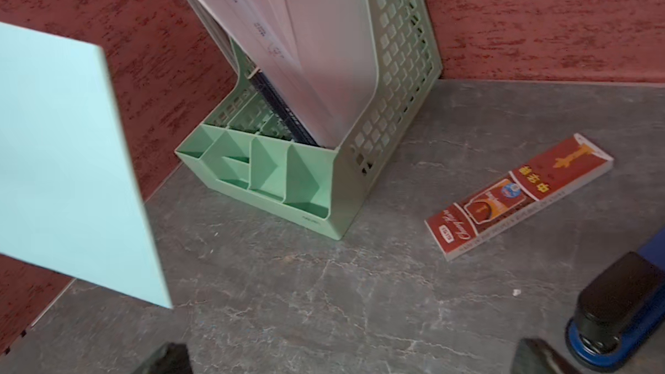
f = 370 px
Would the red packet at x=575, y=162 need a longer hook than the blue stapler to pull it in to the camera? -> Yes.
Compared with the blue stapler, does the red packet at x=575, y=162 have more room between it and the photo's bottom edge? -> Yes.
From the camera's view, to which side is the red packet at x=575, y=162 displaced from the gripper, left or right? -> Right.
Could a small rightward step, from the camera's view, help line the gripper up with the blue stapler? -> Yes.
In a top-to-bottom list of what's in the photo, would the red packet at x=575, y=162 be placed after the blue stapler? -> No.
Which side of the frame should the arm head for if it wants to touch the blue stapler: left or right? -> Right.
